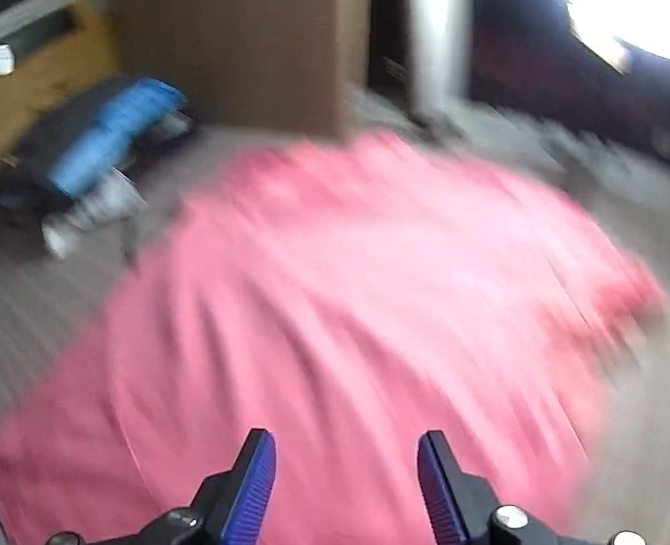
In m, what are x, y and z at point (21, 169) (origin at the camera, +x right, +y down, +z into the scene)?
(-0.378, -0.142, 0.389)

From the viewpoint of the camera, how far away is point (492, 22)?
0.464 metres

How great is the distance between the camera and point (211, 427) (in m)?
0.259

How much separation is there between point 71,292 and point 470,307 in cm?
39.9

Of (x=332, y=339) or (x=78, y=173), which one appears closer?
(x=332, y=339)

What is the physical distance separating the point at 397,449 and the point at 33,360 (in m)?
0.355

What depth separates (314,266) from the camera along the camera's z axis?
1.159 ft

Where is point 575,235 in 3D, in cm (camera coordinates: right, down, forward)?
(23.4, -4.3, 35.9)

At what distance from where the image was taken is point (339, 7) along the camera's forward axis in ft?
1.424

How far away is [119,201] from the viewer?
0.491m

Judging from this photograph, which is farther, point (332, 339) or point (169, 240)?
point (169, 240)

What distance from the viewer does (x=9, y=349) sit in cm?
34.4

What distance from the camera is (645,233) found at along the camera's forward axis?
14.06 inches

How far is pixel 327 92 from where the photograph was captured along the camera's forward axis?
50.7 centimetres

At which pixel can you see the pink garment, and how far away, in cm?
(344, 301), 32.4 cm

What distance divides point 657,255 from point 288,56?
50.6 centimetres

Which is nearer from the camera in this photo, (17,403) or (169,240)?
(17,403)

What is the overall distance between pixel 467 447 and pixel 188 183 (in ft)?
1.440
